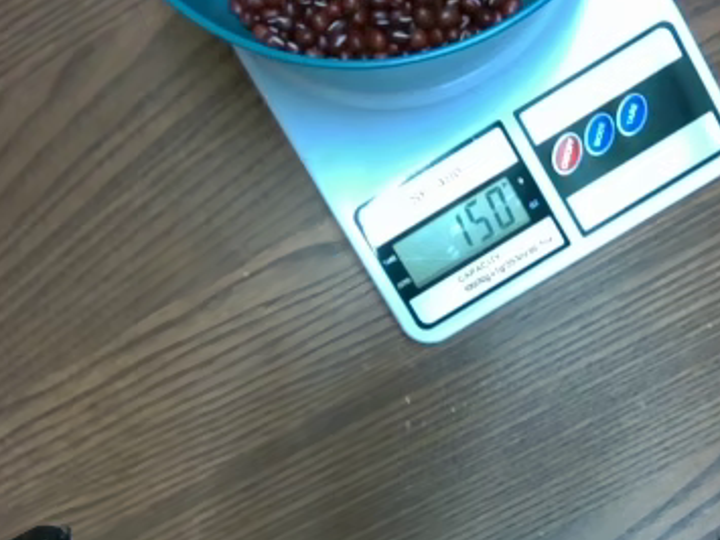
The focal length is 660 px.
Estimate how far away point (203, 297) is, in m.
0.285
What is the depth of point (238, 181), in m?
0.282
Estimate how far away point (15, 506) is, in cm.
29.4
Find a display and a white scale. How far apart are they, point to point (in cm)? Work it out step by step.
Display: pixel (471, 228), depth ≈ 26.0 cm
White scale: pixel (489, 169), depth ≈ 25.6 cm
Gap across the image ≈ 2.3 cm
Depth gap = 26.0 - 25.6 = 0.4 cm
Straight-line distance = √(gap across the image² + depth gap²) = √(2.3² + 0.4²) = 2.3 cm
